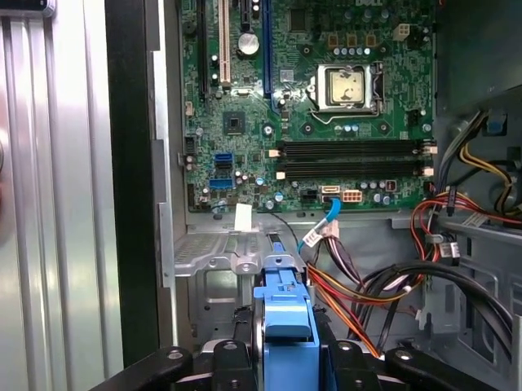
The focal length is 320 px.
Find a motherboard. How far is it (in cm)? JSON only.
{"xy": [308, 93], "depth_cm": 31.3}
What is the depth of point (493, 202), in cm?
33.6
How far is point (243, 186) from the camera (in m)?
0.316
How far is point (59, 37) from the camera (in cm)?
32.0
